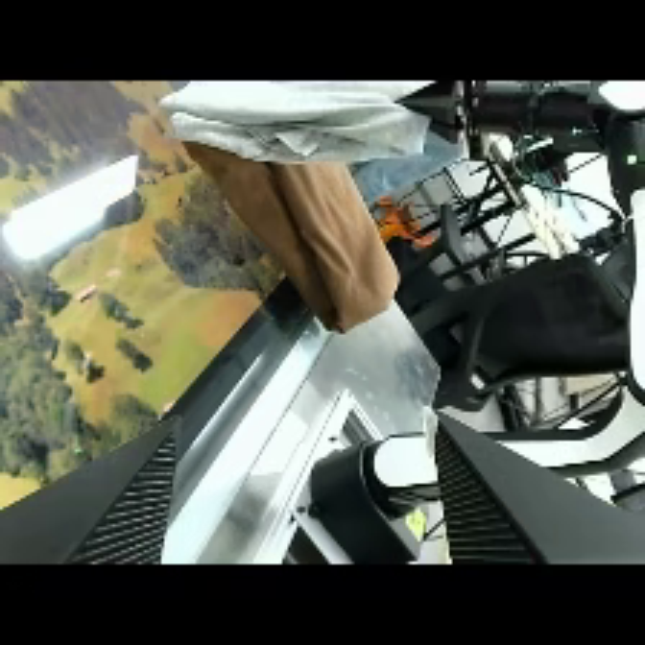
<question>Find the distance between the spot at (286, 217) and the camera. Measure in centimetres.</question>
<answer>Approximately 91.9 cm.</answer>
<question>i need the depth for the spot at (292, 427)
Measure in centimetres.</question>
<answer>Its depth is about 82.2 cm.</answer>
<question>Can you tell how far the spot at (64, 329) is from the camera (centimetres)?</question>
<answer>It's about 62.3 cm away.</answer>
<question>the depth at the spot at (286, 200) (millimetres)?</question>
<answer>That's 909 mm.</answer>
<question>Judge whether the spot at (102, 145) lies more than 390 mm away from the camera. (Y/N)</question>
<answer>Y.</answer>
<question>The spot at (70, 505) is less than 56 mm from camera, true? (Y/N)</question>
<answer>N.</answer>
